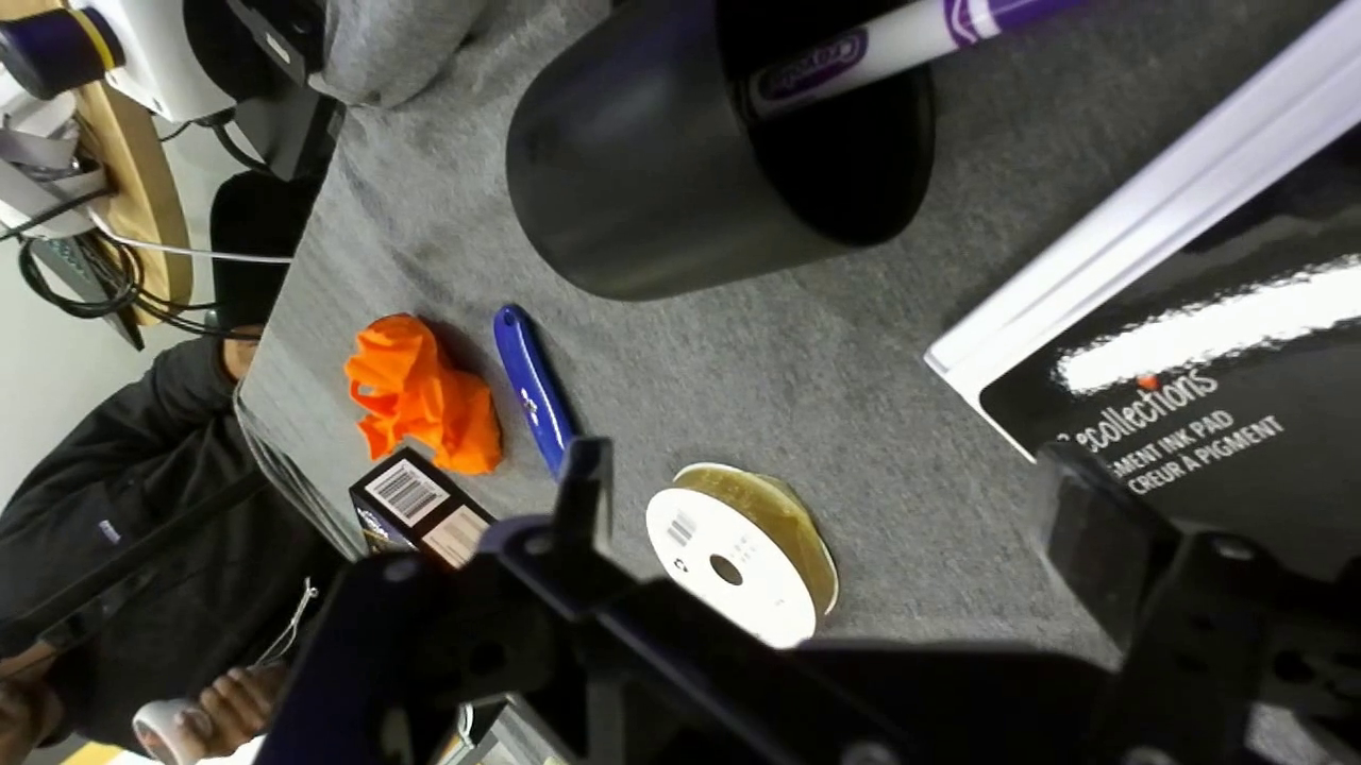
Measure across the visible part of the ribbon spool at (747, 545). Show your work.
Actual span ~ 9.5 cm
Edges: (672, 487), (830, 609)
Span in pixels = sqrt((830 - 672)**2 + (609 - 487)**2) = 200 px
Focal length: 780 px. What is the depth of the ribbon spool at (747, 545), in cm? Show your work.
Depth = focal length * actual span / span in pixels = 780 * 9.5 / 200 = 37.0 cm
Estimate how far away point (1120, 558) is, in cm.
12.9
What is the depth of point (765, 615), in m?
0.39
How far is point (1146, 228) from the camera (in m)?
0.19
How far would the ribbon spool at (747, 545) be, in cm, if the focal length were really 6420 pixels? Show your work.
Depth = focal length * actual span / span in pixels = 6420 * 9.5 / 200 = 304.9 cm
